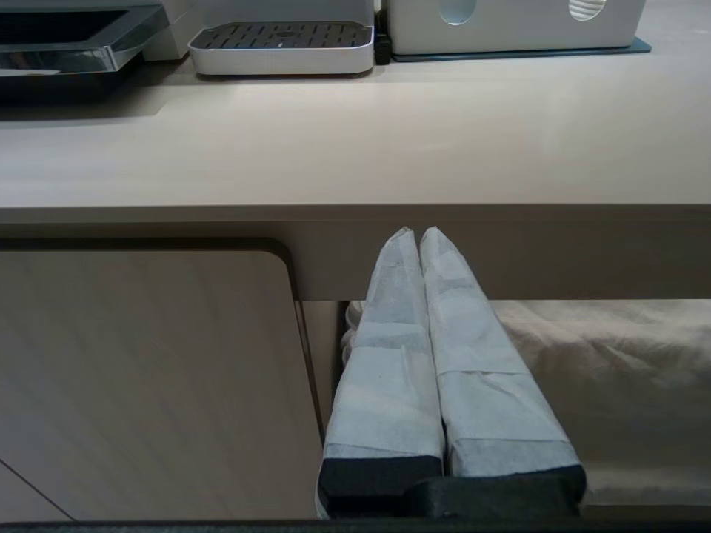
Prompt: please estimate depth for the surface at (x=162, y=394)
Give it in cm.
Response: 49 cm

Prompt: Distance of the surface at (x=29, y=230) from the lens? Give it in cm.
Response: 37 cm

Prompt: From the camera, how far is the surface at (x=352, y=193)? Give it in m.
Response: 0.34 m

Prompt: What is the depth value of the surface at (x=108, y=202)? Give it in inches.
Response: 14 in

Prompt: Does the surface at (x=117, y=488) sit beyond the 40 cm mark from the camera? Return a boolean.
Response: True

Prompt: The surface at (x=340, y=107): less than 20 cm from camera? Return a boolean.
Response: False

